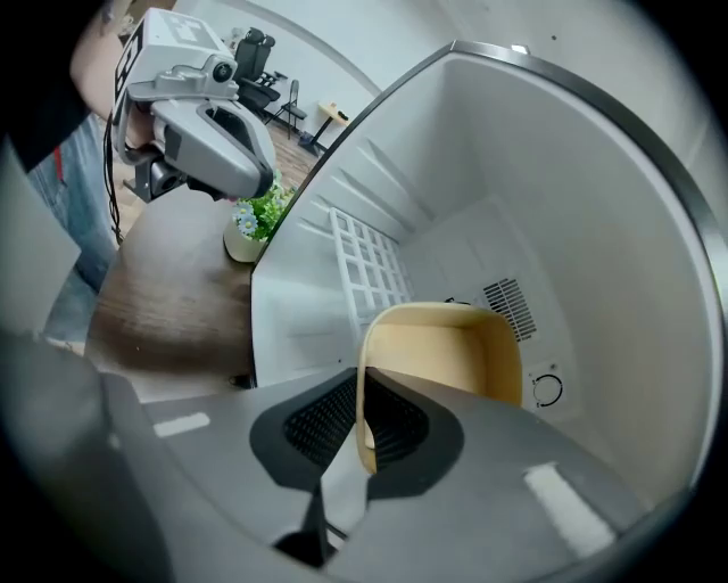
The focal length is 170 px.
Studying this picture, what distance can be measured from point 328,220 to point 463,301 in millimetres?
229

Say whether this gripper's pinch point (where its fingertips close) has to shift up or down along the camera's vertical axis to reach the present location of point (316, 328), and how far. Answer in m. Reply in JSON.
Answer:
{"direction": "down", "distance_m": 0.036}

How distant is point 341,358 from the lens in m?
0.363

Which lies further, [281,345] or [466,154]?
[281,345]

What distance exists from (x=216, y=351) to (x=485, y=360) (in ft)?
1.306

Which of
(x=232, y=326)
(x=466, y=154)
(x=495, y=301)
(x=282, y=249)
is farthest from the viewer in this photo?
(x=232, y=326)

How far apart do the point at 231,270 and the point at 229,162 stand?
322 millimetres

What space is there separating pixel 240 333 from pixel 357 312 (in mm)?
271

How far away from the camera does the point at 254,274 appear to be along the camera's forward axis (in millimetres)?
298

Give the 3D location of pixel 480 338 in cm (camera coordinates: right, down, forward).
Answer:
(12.0, 5.4, 15.3)

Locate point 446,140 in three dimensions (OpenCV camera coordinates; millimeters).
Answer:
(88, -156, 140)

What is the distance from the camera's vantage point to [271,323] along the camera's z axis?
29.2 centimetres

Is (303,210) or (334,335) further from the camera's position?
(334,335)

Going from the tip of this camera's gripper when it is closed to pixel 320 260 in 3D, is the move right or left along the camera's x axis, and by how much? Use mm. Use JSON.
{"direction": "left", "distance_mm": 69}

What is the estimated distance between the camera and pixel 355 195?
0.194m

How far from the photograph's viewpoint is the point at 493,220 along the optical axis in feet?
0.715

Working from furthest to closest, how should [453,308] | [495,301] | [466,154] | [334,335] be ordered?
1. [334,335]
2. [495,301]
3. [466,154]
4. [453,308]

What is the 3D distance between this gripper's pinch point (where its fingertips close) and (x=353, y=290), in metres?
0.077

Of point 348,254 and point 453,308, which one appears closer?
point 453,308

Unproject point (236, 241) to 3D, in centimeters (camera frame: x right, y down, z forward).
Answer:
(-26.8, -9.3, 30.5)

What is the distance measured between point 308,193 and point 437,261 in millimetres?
221

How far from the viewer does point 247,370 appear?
0.857 ft

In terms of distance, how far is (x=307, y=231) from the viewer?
0.742 feet

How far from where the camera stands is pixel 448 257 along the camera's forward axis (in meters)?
0.264

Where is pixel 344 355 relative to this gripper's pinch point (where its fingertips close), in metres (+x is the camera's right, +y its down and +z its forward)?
(-0.039, 0.103, 0.263)

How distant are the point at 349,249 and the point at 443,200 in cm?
16.4

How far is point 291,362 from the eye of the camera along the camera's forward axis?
288 millimetres
